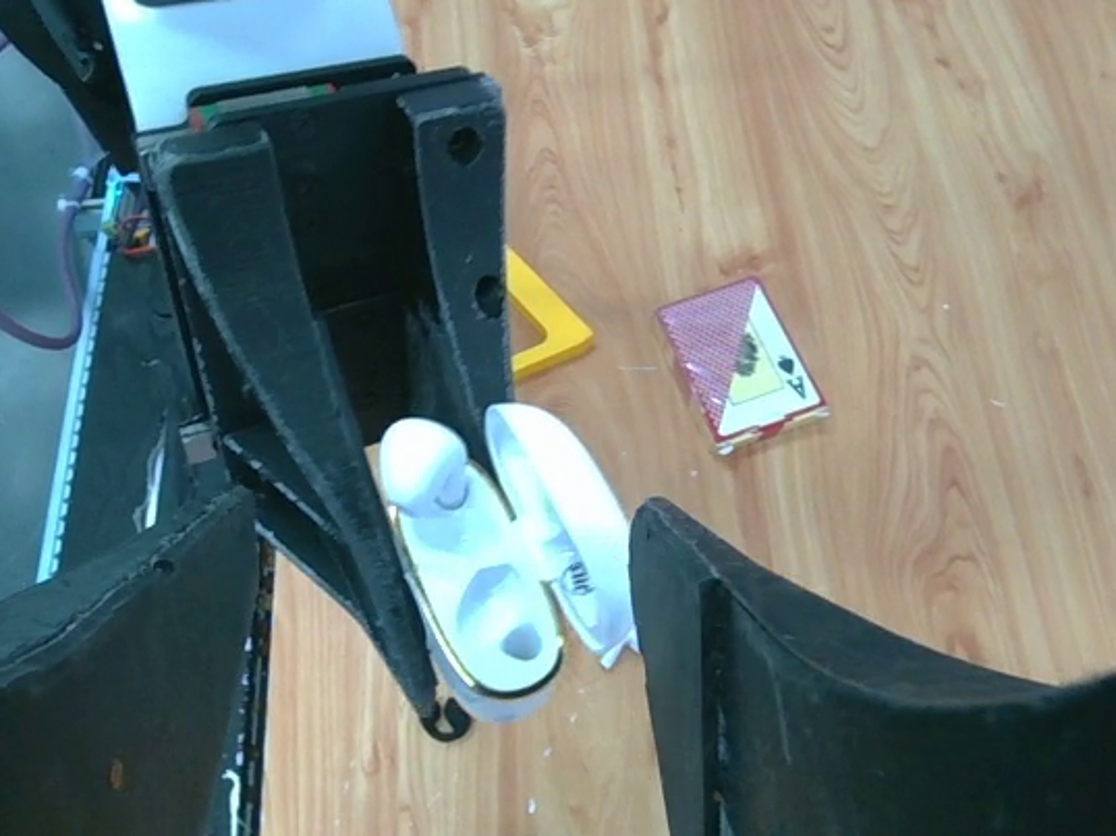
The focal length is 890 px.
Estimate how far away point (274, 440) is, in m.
0.205
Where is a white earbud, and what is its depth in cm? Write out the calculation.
Pixel: (422, 447)
Edges: (424, 420), (424, 515)
Apparent span = 515 - 420 = 95 px
Physical span: about 1.9 cm
Depth = focal length * physical span / apparent span = 890 * 1.9 / 95 = 17.8 cm
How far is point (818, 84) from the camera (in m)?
0.595
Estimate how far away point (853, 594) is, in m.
0.462
